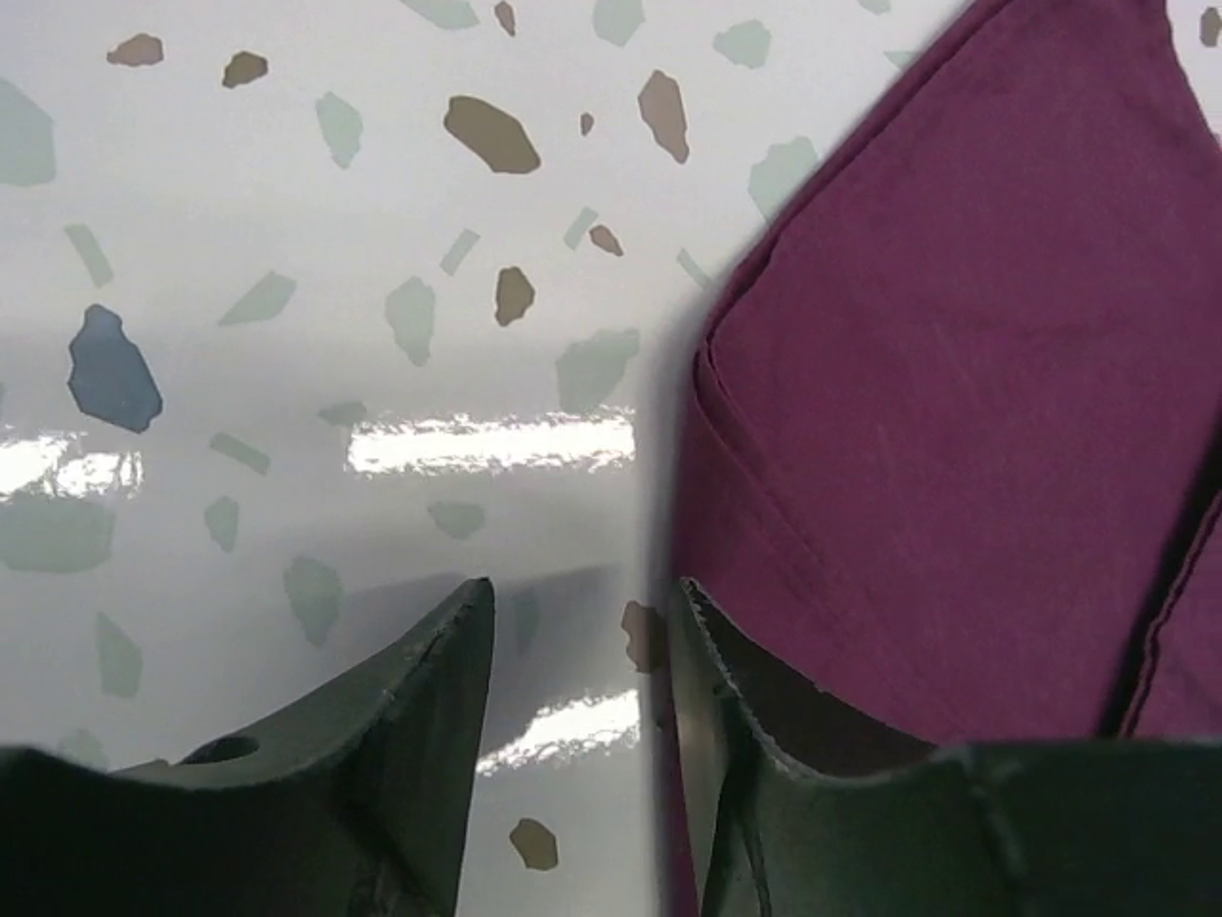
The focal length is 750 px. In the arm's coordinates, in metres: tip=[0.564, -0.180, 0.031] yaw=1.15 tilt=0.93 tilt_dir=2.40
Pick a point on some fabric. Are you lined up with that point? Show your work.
Fabric: at (957, 396)
Going straight down, the gripper lands at: (560, 579)
Offset right in the image ≈ 0.113 m
Offset up in the image ≈ 0.045 m
Image right, in the arm's axes = (cos(yaw), sin(yaw)) = (cos(1.15), sin(1.15)) = (0.408, 0.913)
Image up, in the arm's axes = (-sin(yaw), cos(yaw)) = (-0.913, 0.408)
Move = offset right × image right + offset up × image up = 0.113 × (0.408, 0.913) + 0.045 × (-0.913, 0.408) = (0.005, 0.122) m
Target = tip + move = (0.564, -0.180) + (0.005, 0.122) = (0.569, -0.058) m
Length of the move = √(0.005² + 0.122²) = 0.122 m
Lined up (within 0.02 m)? 0.122 ≥ 0.02, so no
